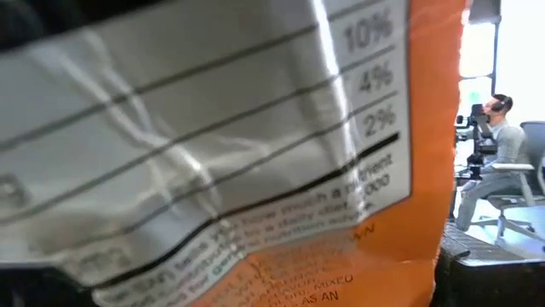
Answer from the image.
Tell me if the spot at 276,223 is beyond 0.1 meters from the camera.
No
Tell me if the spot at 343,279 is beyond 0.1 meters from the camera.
No
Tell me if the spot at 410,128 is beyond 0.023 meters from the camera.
Yes
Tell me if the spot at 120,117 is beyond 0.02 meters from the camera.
Yes
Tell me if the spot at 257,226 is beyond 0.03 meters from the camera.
Yes
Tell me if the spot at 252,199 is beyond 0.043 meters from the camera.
Yes
